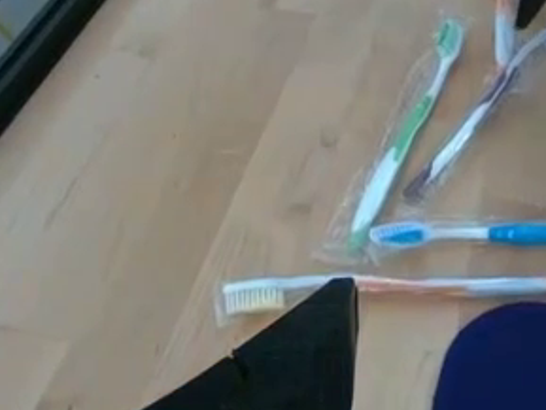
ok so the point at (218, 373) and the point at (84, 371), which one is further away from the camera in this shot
The point at (84, 371).
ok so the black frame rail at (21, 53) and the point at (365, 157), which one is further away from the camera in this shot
The black frame rail at (21, 53).
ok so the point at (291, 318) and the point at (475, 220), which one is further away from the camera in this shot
The point at (475, 220).
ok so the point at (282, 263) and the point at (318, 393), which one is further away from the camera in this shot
The point at (282, 263).
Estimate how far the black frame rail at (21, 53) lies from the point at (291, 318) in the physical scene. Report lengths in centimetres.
About 40.0 centimeters.
